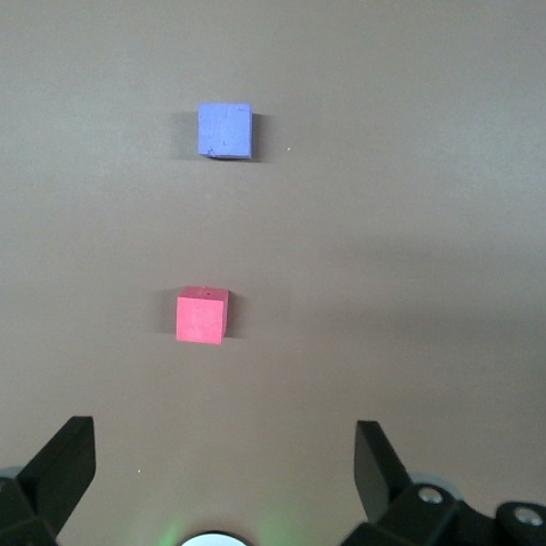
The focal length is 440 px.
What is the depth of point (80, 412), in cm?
67.0
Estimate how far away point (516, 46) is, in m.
0.54
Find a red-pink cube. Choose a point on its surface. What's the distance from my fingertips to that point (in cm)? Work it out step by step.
Where the fingertips would meet: at (225, 445), depth ≈ 16.4 cm
Red-pink cube: at (202, 304), depth ≈ 56.8 cm
Forward = object depth - fingertip depth = 56.8 - 16.4 = 40.4 cm
Right of the fingertips ≈ -5.5 cm
Down from the fingertips ≈ -2.8 cm
Straight-line distance = √(forward² + right² + down²) = √(40.4² + (-5.5)² + (-2.8)²) = 40.9 cm
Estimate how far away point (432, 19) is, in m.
0.54
